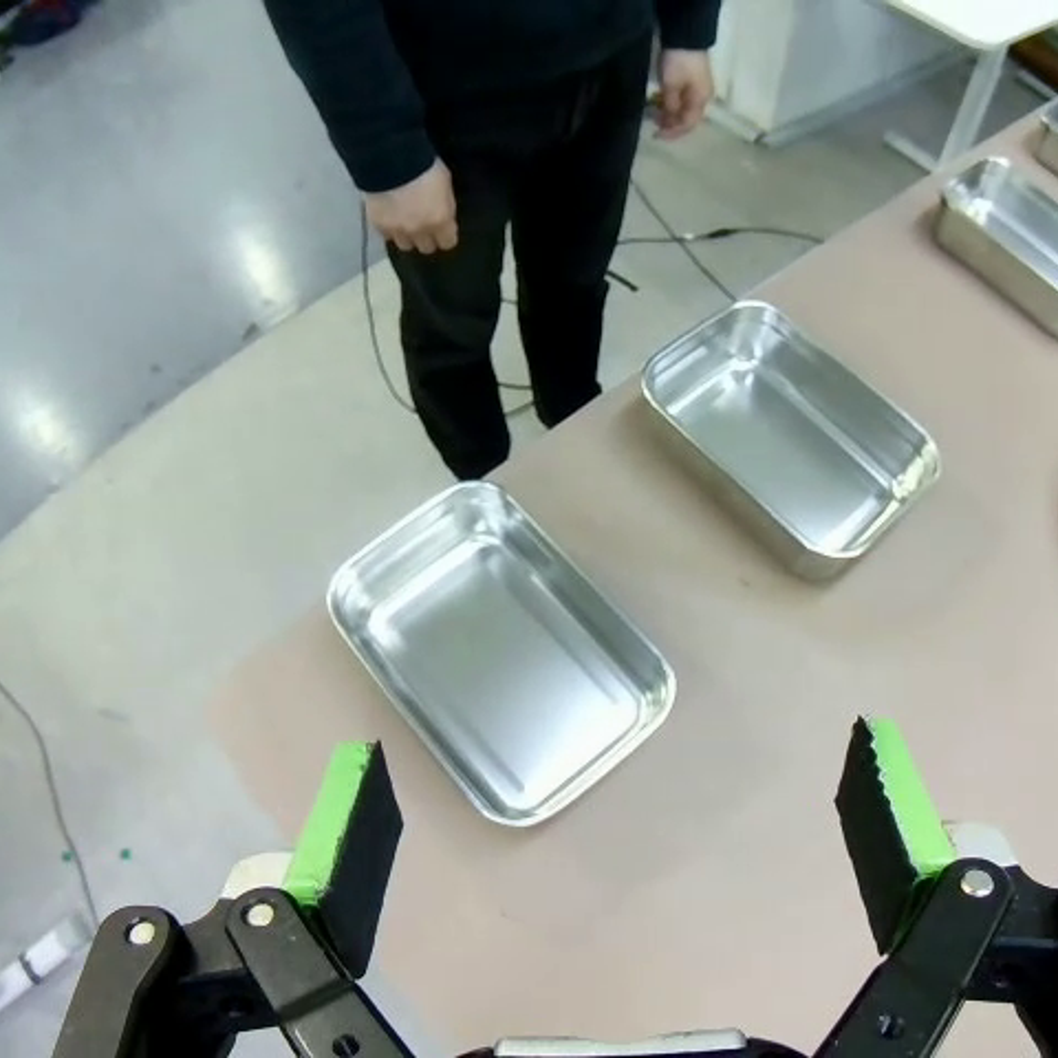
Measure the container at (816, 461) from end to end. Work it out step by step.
Actual span ≈ 18.8 cm
Edges: (691, 333), (887, 529)
Apparent span = sqrt((887 - 691)^2 + (529 - 333)^2) = 277 px
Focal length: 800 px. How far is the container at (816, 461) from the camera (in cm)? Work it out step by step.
Depth = focal length * actual span / apparent span = 800 * 18.8 / 277 = 54.3 cm
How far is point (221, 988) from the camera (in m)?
0.086
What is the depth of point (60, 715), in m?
1.358
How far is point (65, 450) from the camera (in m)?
1.635
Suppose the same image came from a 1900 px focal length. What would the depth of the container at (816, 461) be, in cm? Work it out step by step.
Depth = focal length * actual span / apparent span = 1900 * 18.8 / 277 = 129.0 cm
